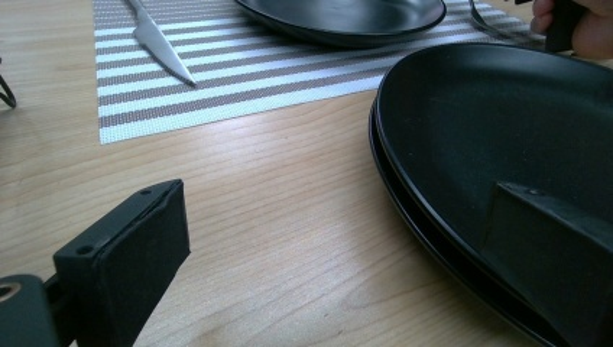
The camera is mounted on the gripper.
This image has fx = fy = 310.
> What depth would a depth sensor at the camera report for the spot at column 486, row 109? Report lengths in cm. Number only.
20.0
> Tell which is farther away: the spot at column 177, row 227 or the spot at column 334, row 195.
spot at column 334, row 195
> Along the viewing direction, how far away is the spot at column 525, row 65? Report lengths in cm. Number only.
21.7
